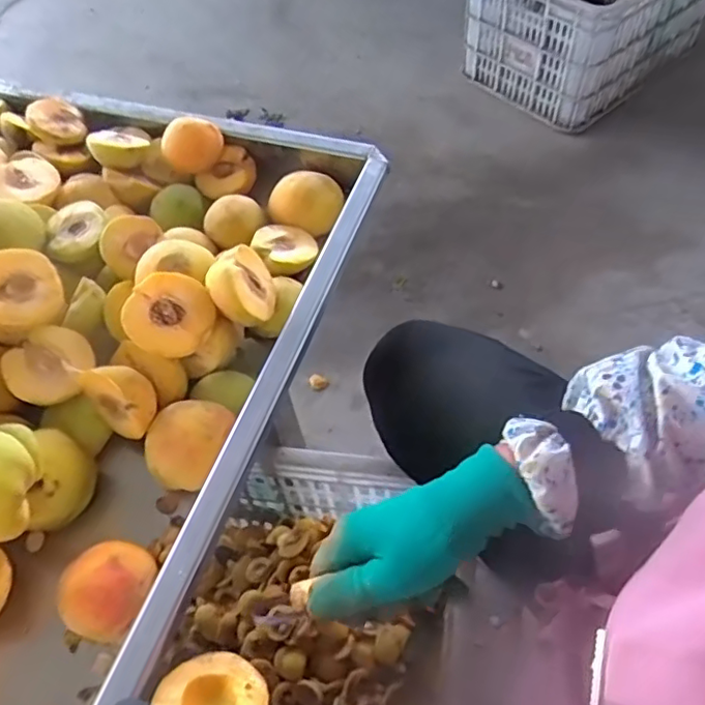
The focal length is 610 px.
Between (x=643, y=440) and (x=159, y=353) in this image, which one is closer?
(x=643, y=440)

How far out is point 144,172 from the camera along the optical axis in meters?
0.652

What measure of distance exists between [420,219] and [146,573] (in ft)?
2.803

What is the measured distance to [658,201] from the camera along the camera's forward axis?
1135mm

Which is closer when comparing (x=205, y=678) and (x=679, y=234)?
(x=205, y=678)

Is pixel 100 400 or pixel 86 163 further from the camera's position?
pixel 86 163

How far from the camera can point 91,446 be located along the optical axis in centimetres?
48.4

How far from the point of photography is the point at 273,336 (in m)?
0.543

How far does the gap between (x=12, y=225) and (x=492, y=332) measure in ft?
2.373

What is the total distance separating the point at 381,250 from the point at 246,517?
546 mm

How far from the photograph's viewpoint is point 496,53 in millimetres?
1266

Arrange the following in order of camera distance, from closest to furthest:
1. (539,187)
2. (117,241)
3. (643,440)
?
(643,440) < (117,241) < (539,187)

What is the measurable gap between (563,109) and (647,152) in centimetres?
18.8

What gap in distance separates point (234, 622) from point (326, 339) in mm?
466

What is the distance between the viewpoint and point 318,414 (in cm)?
95.6

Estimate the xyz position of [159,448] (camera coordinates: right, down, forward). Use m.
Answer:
(-0.141, 0.070, 0.453)

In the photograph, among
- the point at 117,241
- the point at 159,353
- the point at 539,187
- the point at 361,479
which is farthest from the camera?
the point at 539,187

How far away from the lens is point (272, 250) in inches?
22.30

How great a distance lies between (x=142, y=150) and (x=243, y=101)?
895 millimetres

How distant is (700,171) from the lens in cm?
117.2

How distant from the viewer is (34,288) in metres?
0.480

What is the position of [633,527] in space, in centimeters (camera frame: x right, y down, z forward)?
(17.5, 10.8, 38.3)

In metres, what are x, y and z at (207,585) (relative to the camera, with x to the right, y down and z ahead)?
(-0.172, 0.276, 0.746)
